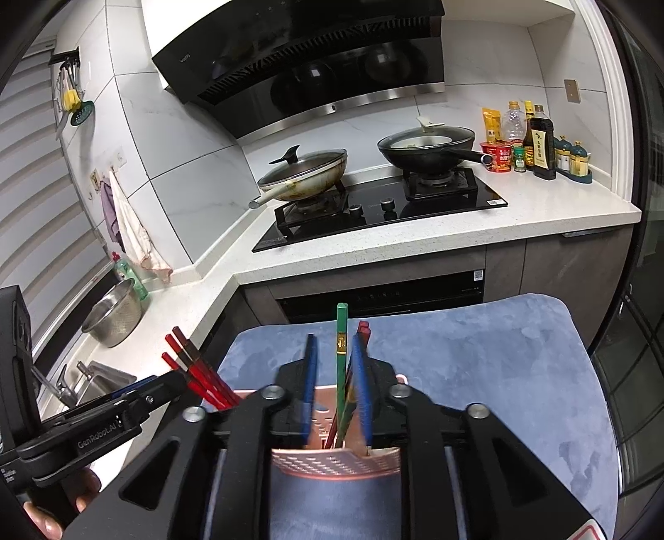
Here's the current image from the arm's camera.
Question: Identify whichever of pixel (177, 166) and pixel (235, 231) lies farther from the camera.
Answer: Looks like pixel (235, 231).

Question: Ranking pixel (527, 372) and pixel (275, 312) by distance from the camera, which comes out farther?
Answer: Pixel (275, 312) is farther.

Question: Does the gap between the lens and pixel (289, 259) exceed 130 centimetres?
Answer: No.

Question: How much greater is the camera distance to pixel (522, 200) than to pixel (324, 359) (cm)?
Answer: About 12.2 centimetres.

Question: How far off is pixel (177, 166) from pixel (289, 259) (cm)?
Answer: Around 50.1 centimetres.

